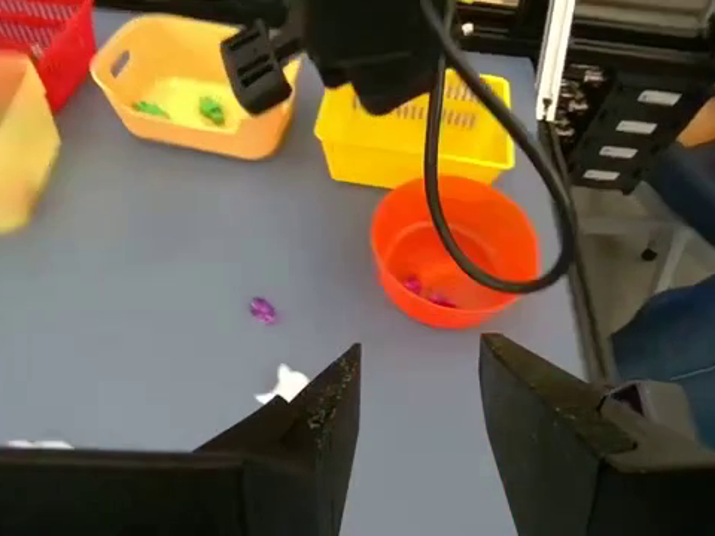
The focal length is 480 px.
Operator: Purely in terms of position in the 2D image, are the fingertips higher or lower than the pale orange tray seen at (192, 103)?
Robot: lower
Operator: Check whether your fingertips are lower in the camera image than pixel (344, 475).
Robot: no
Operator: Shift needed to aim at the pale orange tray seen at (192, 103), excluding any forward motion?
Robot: left: 17.0 centimeters; up: 5.1 centimeters
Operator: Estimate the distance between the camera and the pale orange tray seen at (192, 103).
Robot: approximately 44.2 centimeters
